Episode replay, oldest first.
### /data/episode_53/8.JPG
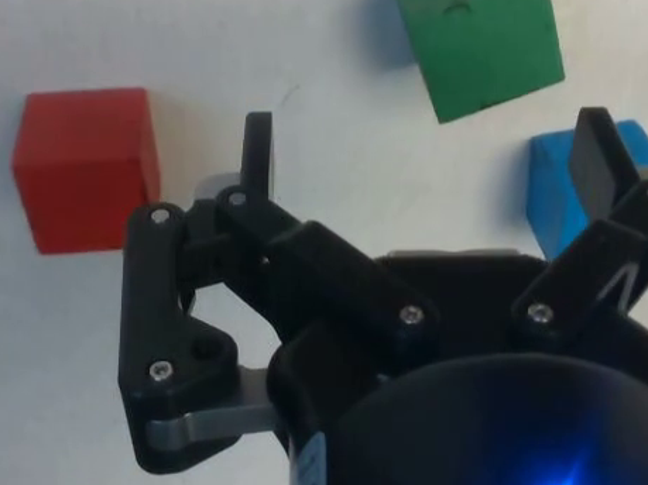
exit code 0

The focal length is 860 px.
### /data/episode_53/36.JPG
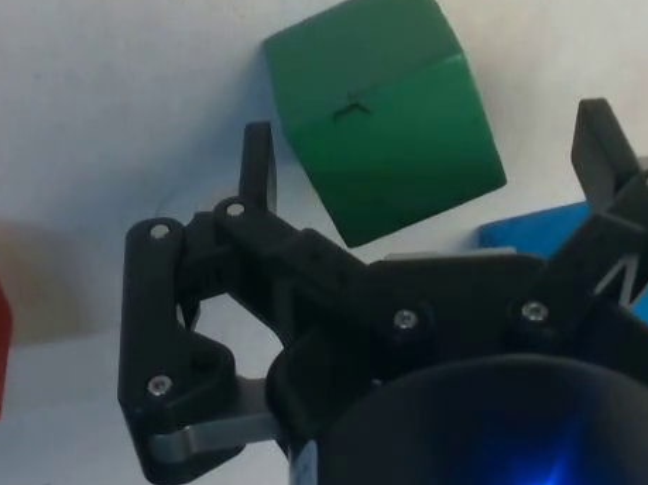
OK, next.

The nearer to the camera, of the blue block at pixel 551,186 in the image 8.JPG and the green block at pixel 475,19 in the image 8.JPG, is the green block.
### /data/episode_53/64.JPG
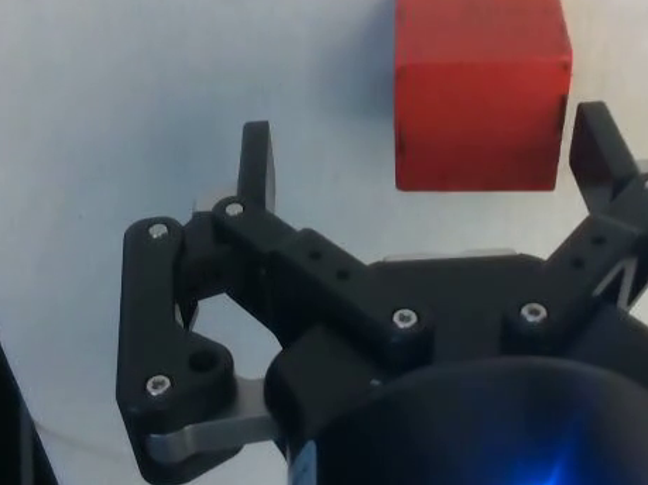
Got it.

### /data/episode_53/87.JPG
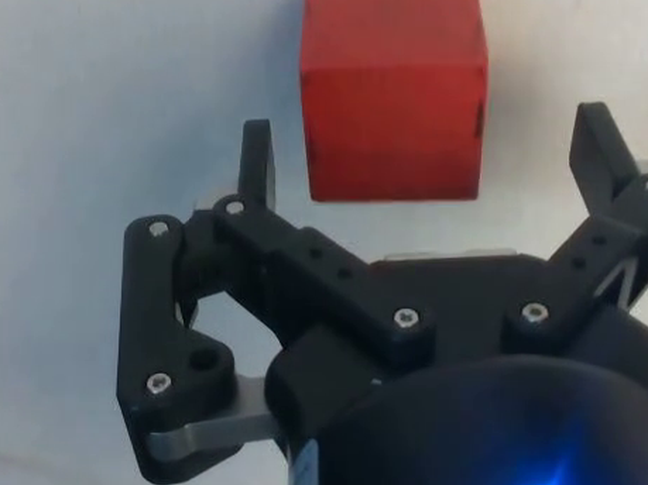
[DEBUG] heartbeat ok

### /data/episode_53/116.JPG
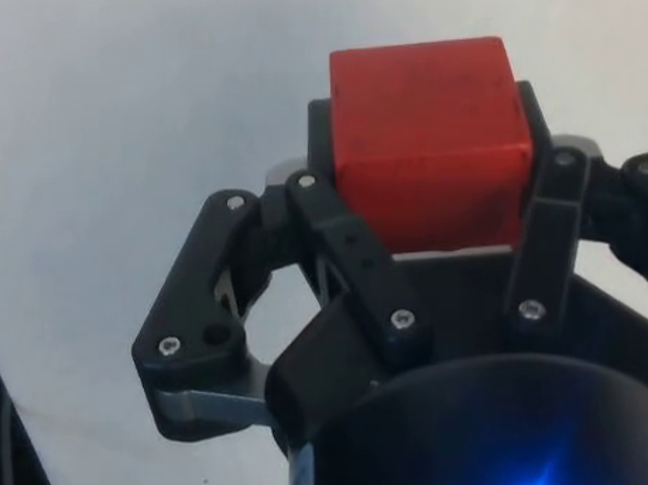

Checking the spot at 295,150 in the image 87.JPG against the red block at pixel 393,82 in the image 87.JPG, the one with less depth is the red block at pixel 393,82 in the image 87.JPG.
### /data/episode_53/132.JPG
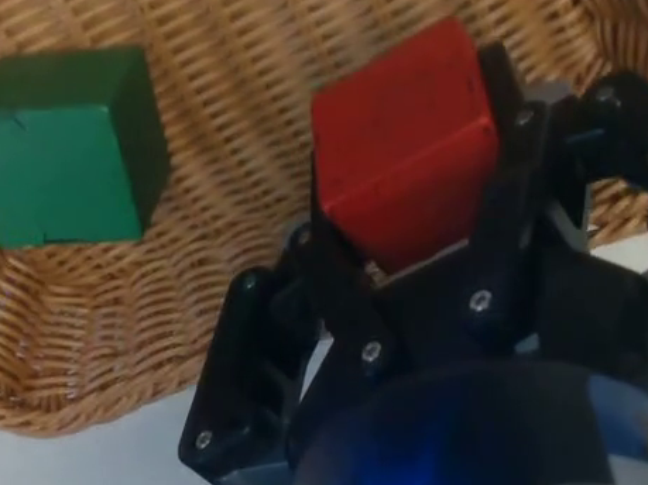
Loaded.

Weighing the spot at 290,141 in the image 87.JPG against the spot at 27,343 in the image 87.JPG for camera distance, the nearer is the spot at 290,141 in the image 87.JPG.
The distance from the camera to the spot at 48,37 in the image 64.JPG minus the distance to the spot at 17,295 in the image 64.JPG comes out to -9.7 cm.
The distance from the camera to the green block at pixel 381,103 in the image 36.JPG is 22.1 cm.
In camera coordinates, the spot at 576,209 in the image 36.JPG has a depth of 32.0 cm.
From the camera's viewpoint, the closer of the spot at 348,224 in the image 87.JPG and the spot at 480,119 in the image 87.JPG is the spot at 480,119 in the image 87.JPG.
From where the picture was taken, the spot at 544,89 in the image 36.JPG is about 28.6 cm away.
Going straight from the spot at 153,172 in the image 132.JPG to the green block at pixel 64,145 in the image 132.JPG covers 4.1 cm.
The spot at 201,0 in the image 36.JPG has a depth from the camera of 24.4 cm.
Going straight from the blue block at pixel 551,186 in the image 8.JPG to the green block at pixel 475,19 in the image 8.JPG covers 11.0 cm.
